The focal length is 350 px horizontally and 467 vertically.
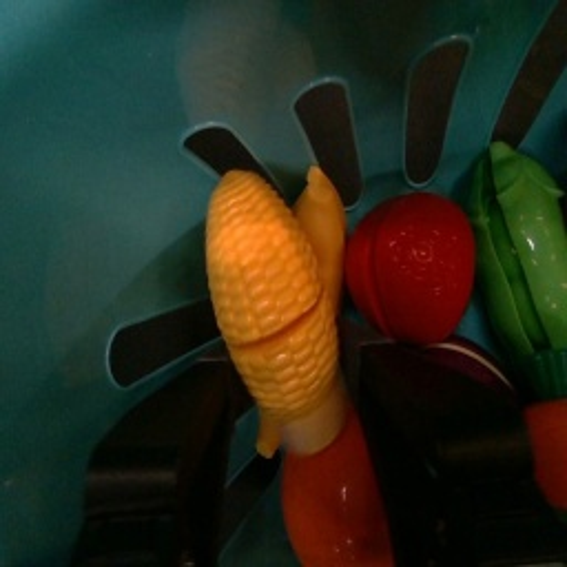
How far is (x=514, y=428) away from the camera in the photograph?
0.073 meters

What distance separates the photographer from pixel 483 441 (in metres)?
0.072

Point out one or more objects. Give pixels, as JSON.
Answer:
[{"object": "yellow corn cob", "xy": [275, 300]}, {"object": "green vegetable", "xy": [523, 233]}, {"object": "red tomato", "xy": [415, 262]}, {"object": "teal basket", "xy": [89, 200]}]

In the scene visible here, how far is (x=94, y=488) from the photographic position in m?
0.069

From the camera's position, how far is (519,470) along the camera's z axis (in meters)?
0.072

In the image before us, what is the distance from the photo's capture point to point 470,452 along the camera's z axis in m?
0.071

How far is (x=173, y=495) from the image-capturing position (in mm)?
69

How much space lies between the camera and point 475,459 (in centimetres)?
7.1
